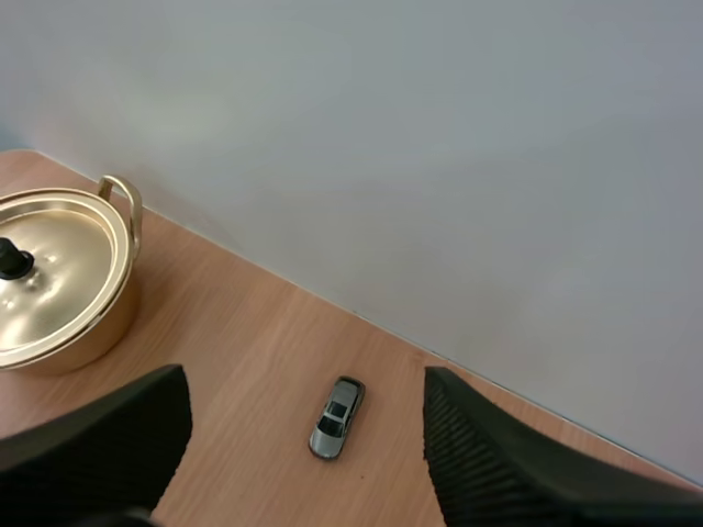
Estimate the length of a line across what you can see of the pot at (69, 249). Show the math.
True size ~ 15.9 cm
Opposite edges: (71, 189), (71, 369)
Apparent size = 369 - 189 = 180 px
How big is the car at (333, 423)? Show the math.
True size ~ 6.5 cm
Opposite edges: (320, 457), (353, 379)
Apparent size = sqrt((353 - 320)**2 + (457 - 379)**2) = 85 px
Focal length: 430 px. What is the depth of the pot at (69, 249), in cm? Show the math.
Depth = focal length * true size / apparent size = 430 * 15.9 / 180 = 38.0 cm
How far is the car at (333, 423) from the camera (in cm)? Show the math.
Depth = focal length * true size / apparent size = 430 * 6.5 / 85 = 32.9 cm
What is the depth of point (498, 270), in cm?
25.2
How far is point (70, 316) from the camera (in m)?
0.322
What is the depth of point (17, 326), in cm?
31.4
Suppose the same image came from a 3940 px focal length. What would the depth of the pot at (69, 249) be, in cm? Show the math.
Depth = focal length * true size / apparent size = 3940 * 15.9 / 180 = 348.0 cm
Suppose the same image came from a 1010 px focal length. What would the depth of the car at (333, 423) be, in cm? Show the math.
Depth = focal length * true size / apparent size = 1010 * 6.5 / 85 = 77.2 cm
